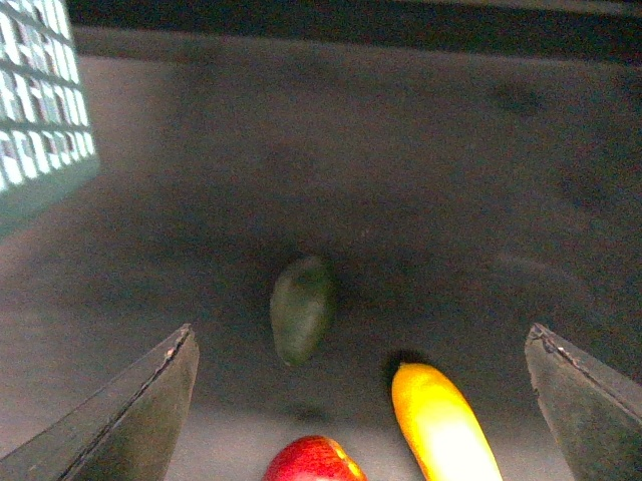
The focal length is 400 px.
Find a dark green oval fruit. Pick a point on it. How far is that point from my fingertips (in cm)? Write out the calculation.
Where the fingertips would meet: pixel (353, 334), depth ~ 10.0 cm
Dark green oval fruit: pixel (301, 306), depth ~ 32.8 cm
Ahead = object depth - fingertip depth = 32.8 - 10.0 = 22.8 cm
Right of the fingertips ~ -2.4 cm
Down from the fingertips ~ 2.8 cm
Distance = sqrt(ahead**2 + right**2 + down**2) = sqrt(22.8**2 + (-2.4)**2 + 2.8**2) = 23.1 cm
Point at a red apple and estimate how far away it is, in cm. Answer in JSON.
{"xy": [313, 459], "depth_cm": 27.2}
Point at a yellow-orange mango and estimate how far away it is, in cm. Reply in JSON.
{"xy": [441, 421], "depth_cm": 27.4}
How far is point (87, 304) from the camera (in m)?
0.370
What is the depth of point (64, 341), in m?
0.354
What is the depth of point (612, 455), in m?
0.074
